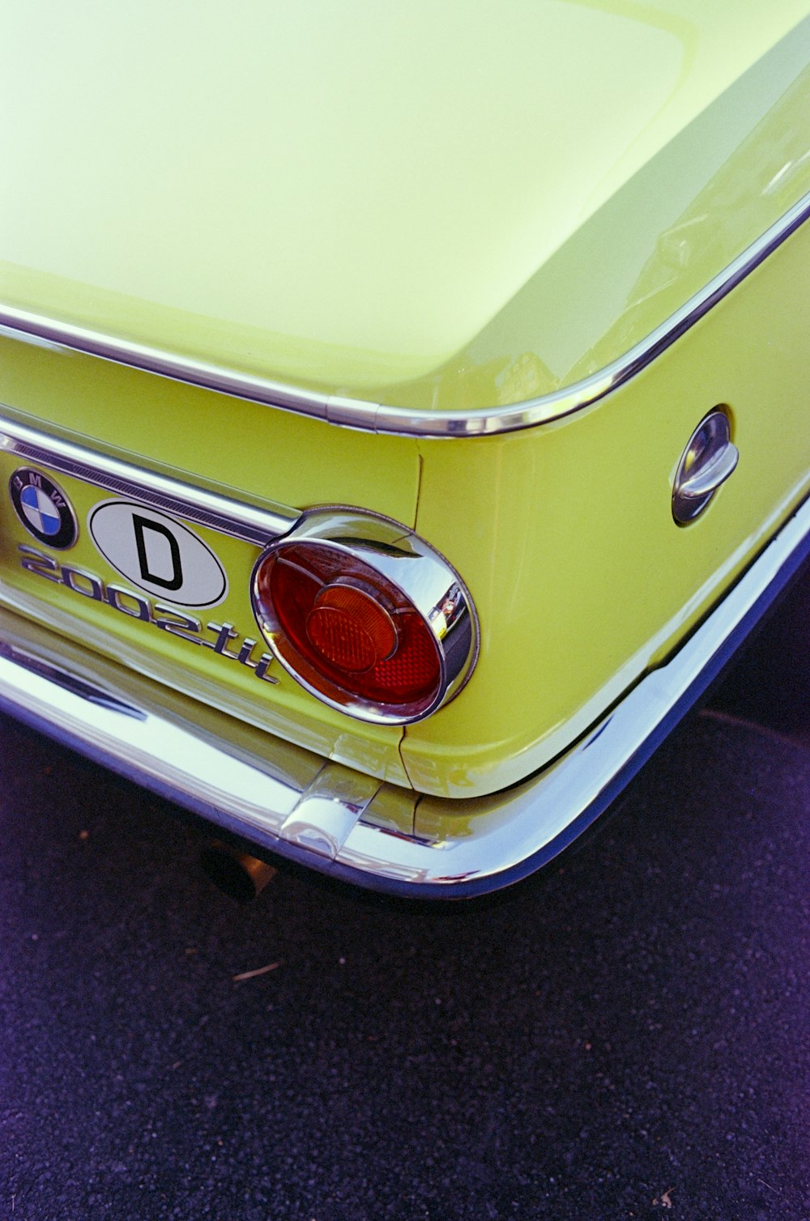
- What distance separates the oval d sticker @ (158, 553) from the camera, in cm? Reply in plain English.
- The camera is separated from the oval d sticker @ (158, 553) by 95.1 cm.
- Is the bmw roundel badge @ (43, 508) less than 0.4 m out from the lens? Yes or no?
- No
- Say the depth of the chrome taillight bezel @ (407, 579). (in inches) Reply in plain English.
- The camera sees the chrome taillight bezel @ (407, 579) at a depth of 33.2 in.
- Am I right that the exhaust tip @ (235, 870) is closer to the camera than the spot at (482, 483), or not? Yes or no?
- No
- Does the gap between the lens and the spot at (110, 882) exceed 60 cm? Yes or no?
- Yes
